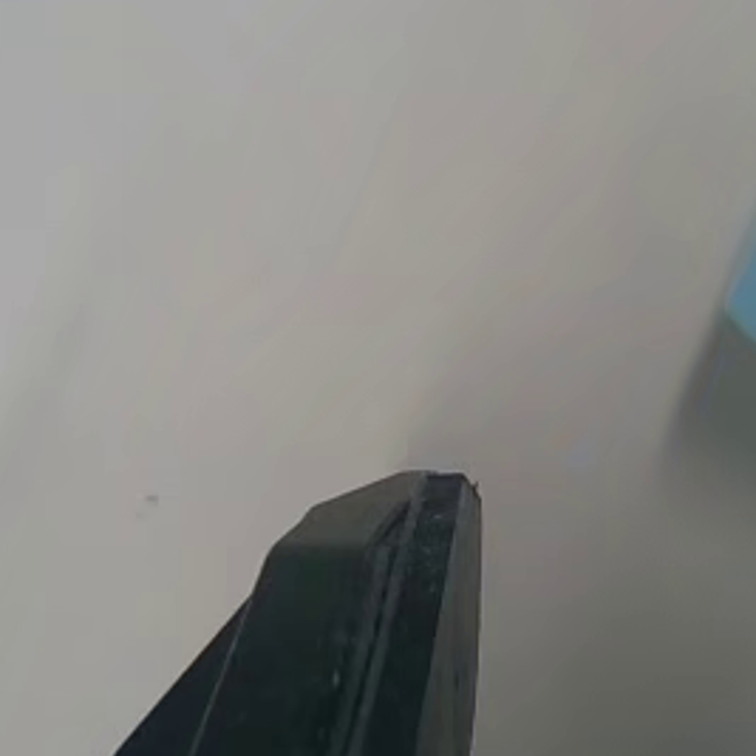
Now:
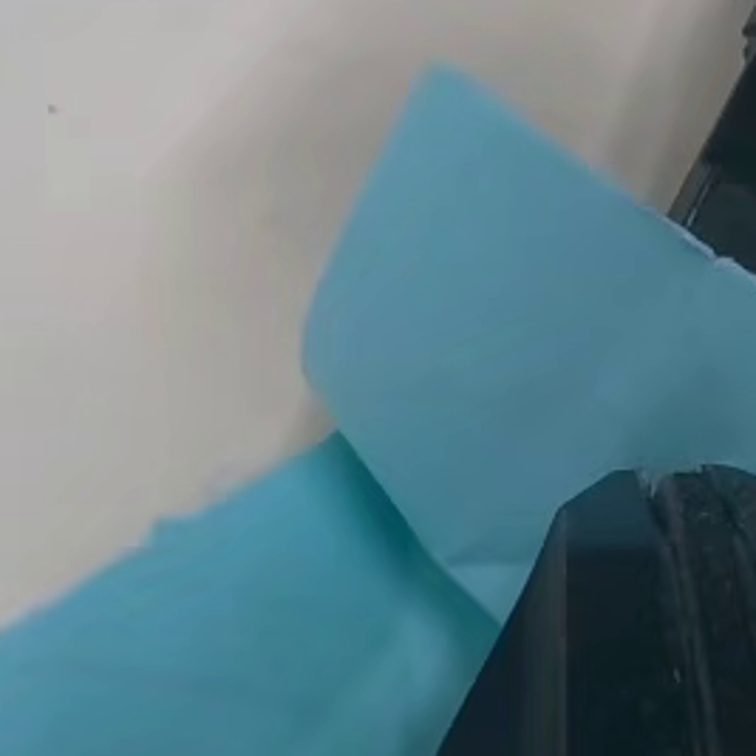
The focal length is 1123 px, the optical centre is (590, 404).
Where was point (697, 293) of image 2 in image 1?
moved
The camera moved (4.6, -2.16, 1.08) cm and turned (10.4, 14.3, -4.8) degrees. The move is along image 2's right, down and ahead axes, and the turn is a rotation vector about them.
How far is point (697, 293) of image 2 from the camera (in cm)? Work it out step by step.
In image 1: it moved, so can't triangulate
Depth by eye ≈ 10.0 cm
